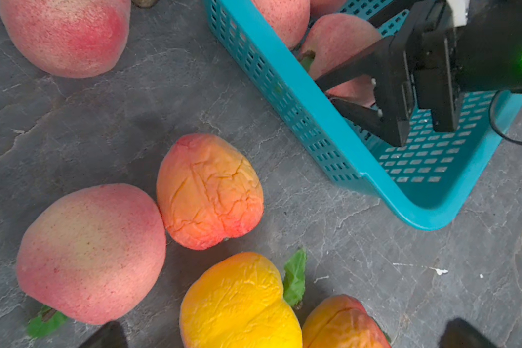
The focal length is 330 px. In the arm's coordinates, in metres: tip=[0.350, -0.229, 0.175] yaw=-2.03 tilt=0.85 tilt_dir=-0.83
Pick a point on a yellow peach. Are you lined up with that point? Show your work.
Yellow peach: at (240, 330)
Going straight down, the gripper lands at: (210, 296)
Error right in the image ≈ 0.016 m
Error up in the image ≈ -0.016 m
Image right, in the arm's axes = (cos(yaw), sin(yaw)) = (cos(-2.03), sin(-2.03)) = (-0.443, -0.896)
Image up, in the arm's axes = (-sin(yaw), cos(yaw)) = (0.896, -0.443)
Move = error right × image right + error up × image up = 0.016 × (-0.443, -0.896) + (-0.016) × (0.896, -0.443) = (-0.021, -0.007) m
Target = tip + move = (0.350, -0.229) + (-0.021, -0.007) = (0.329, -0.236) m
Distance to move = √((-0.021)² + (-0.007)²) = 0.022 m
Lined up (within 0.02 m)? 0.022 ≥ 0.02, so no
